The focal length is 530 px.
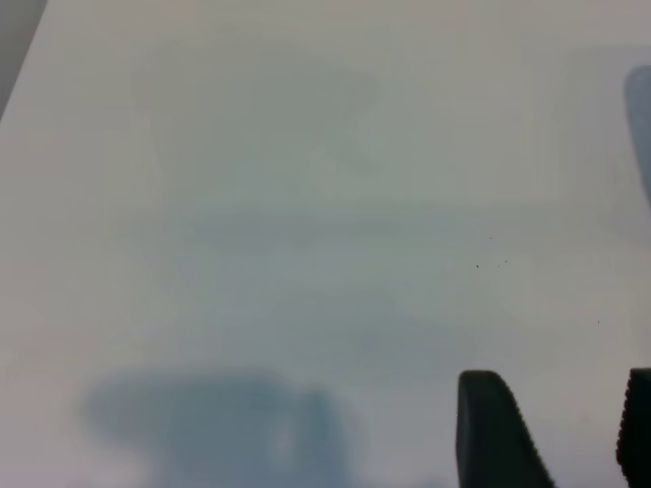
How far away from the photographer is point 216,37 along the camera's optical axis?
1.577 ft

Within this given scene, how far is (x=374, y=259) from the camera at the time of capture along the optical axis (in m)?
0.36

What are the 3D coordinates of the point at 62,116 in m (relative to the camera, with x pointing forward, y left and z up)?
(0.429, 0.218, 0.093)

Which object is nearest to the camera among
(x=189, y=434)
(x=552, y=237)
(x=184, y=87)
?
(x=189, y=434)

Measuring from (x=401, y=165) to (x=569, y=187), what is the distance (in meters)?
0.12

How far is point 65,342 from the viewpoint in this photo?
0.33 m

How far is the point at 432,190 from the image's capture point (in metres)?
0.39

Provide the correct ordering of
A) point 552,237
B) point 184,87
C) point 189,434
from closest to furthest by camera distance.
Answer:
point 189,434 → point 552,237 → point 184,87

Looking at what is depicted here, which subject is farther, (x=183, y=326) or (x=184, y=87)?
(x=184, y=87)

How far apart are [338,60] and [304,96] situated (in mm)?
52

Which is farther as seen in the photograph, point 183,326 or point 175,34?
point 175,34

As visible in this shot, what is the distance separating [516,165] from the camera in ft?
1.31

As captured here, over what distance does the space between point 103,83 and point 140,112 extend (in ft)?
0.17

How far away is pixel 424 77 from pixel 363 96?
0.06 meters

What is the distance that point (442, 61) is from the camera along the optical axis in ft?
1.51

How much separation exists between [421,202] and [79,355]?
247mm

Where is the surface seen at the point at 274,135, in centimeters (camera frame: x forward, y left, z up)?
(41.7, 4.6, 7.5)

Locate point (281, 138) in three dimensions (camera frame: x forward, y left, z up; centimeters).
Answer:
(41.6, 4.0, 7.3)

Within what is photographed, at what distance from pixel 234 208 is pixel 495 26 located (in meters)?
0.30

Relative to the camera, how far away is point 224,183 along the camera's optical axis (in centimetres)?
39.3

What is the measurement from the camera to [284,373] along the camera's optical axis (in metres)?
0.32

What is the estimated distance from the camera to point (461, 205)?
0.38 metres
